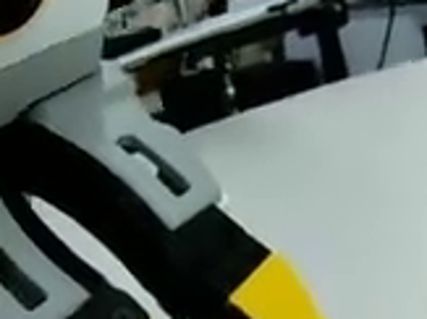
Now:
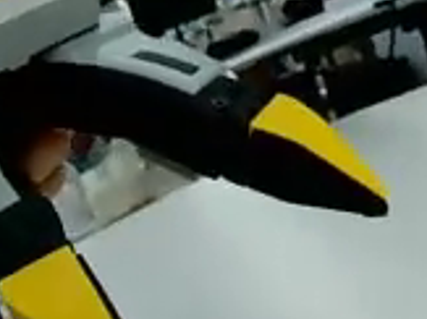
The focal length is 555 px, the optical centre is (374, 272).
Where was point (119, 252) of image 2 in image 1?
hidden
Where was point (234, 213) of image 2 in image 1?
hidden
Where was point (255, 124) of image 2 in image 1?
moved
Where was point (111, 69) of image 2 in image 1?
moved
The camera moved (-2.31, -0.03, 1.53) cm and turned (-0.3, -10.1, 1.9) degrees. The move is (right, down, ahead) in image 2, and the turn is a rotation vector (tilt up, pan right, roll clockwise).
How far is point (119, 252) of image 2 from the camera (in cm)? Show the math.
In image 1: hidden, so can't triangulate
Depth ≈ 43.5 cm
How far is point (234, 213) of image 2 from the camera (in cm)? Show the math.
In image 1: hidden, so can't triangulate
Depth ≈ 42.4 cm
